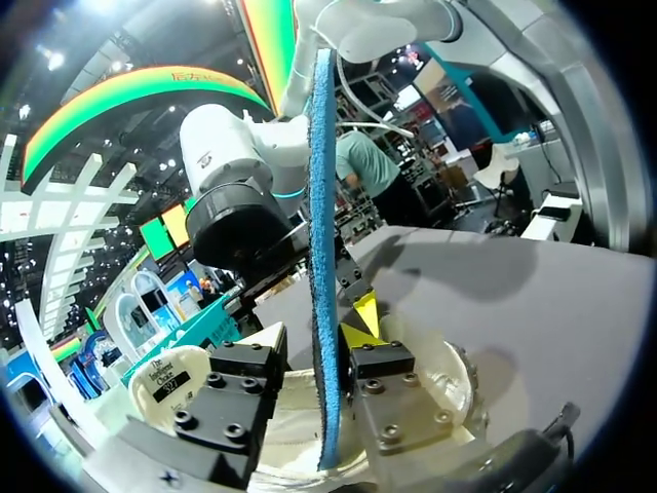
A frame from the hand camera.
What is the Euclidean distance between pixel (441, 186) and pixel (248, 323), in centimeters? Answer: Best guess: 279.4 cm.
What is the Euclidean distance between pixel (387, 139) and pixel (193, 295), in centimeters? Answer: Best guess: 586.6 cm.
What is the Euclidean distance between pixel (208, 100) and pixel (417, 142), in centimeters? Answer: Best guess: 427.1 cm.
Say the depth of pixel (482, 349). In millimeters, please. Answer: Roughly 148 mm from the viewpoint.
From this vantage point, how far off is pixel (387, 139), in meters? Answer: 2.391 m from the camera.
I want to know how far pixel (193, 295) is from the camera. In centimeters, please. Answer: Roughly 520.2 cm from the viewpoint.
